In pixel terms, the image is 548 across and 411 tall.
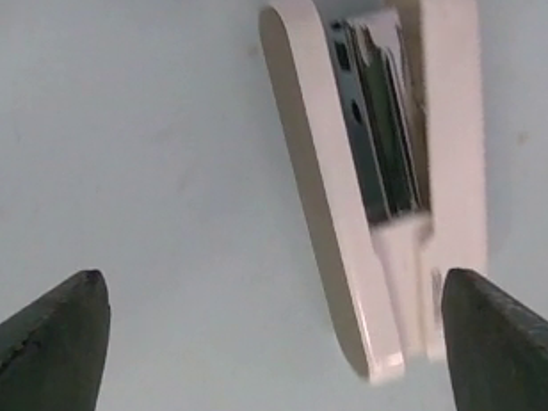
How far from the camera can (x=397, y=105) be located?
187 millimetres

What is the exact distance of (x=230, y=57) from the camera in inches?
8.05

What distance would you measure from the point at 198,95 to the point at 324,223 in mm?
49

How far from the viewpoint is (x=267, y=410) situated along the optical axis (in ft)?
0.75

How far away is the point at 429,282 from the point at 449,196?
0.073ft

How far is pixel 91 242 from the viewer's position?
0.20 meters

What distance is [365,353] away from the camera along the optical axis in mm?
195

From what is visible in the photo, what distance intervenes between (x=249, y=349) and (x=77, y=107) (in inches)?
3.29

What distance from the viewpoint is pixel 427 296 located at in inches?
7.63

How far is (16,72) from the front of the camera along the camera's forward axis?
192 mm

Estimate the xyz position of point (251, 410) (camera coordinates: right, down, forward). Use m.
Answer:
(-0.006, 0.060, 0.226)

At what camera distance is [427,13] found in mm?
183

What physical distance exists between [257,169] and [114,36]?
52mm

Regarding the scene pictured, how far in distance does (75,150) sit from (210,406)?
0.273ft

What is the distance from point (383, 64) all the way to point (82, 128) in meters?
0.08

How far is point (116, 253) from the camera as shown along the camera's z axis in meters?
0.21

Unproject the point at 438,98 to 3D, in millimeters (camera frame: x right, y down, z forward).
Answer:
(39, -26, 182)

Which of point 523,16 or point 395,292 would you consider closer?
point 395,292

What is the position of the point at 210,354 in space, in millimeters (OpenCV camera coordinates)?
(-18, 43, 220)
